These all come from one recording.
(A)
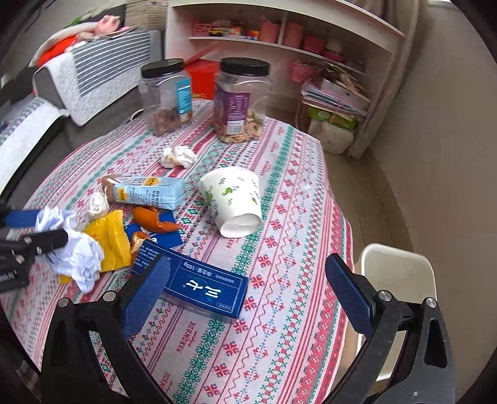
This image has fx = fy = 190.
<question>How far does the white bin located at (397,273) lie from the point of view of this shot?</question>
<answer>About 29.9 centimeters</answer>
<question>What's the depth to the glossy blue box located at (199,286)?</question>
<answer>About 15.1 centimeters</answer>
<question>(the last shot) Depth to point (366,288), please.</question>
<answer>About 7.0 centimeters</answer>
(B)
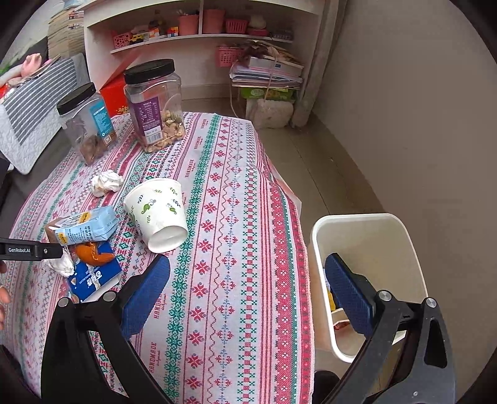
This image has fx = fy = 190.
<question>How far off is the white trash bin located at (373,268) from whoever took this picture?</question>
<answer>About 35.1 centimeters</answer>
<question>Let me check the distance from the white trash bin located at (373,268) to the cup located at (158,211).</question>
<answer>About 43.6 centimeters</answer>
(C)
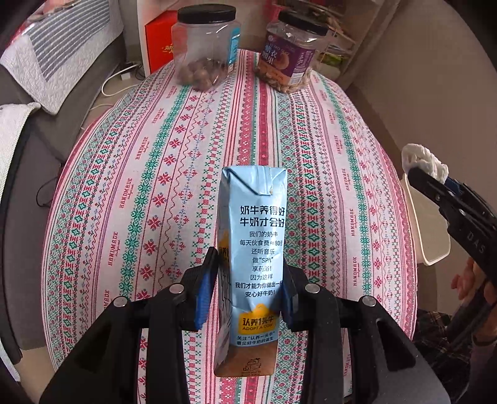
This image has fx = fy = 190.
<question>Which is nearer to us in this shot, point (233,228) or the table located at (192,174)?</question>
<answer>Point (233,228)</answer>
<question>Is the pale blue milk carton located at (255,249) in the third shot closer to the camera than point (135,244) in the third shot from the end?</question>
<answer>Yes</answer>
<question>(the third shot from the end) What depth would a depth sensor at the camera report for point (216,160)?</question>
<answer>About 33.9 centimeters</answer>
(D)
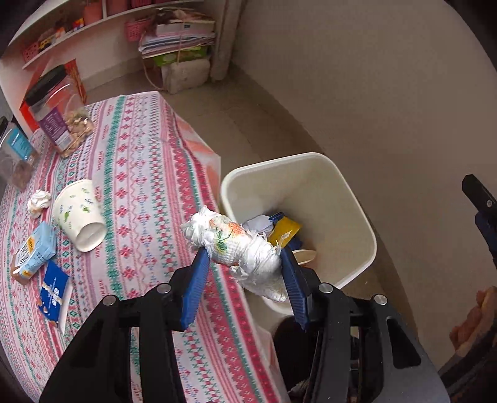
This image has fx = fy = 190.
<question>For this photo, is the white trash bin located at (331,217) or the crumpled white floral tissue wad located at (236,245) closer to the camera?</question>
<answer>The crumpled white floral tissue wad</answer>
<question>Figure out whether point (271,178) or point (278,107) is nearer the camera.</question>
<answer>Point (271,178)</answer>
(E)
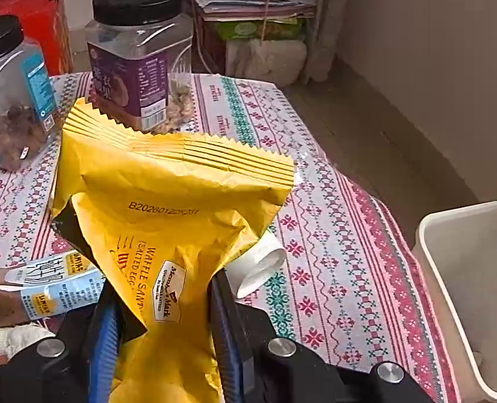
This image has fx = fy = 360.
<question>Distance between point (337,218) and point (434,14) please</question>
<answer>About 66.0 centimeters</answer>
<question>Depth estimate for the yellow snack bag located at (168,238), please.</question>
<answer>About 11.3 centimeters</answer>
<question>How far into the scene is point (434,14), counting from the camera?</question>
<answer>About 68.7 centimeters</answer>
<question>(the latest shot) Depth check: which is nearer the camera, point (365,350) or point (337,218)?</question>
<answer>Point (365,350)</answer>
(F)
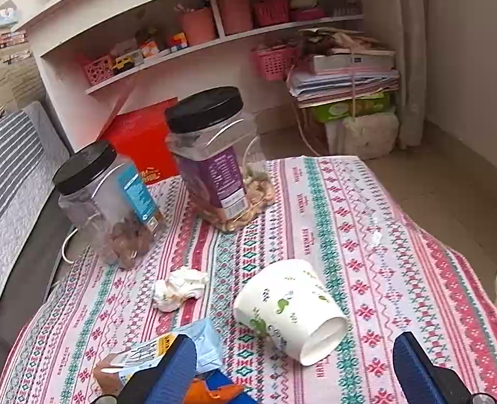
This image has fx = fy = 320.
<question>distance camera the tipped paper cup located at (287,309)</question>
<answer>About 24.2 centimeters</answer>
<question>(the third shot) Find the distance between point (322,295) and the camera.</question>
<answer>About 7.0 centimeters</answer>
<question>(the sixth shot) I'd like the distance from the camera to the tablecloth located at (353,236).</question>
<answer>About 34.3 centimeters</answer>
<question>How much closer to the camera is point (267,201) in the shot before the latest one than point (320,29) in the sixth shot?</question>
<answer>70.0 centimeters</answer>
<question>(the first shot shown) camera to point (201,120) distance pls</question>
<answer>About 41.7 centimeters</answer>
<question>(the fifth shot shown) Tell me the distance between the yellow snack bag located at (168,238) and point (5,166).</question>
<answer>About 34.5 centimeters</answer>
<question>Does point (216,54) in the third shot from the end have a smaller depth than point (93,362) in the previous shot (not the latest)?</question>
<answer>No</answer>
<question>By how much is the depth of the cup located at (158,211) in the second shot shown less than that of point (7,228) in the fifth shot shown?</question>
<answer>9.5 centimeters</answer>
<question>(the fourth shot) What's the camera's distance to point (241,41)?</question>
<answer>About 66.2 centimeters</answer>
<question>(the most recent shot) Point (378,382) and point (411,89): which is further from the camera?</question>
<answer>Point (411,89)</answer>
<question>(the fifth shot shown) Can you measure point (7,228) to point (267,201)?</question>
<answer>About 29.6 centimeters</answer>
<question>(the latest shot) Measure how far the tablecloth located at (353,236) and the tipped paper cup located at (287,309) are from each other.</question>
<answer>About 14.2 centimeters</answer>
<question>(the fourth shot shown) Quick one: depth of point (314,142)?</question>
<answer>About 60.7 centimeters</answer>
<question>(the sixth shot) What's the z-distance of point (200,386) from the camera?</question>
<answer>About 21.4 centimeters</answer>
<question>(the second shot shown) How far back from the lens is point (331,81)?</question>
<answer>About 71.9 centimeters</answer>
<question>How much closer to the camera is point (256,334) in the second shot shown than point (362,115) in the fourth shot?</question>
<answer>23.1 centimeters</answer>
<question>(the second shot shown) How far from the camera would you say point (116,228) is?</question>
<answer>About 22.2 centimeters</answer>
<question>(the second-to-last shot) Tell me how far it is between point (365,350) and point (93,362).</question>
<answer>About 25.6 centimeters</answer>
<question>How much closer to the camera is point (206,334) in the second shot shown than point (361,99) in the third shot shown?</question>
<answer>61.8 centimeters</answer>
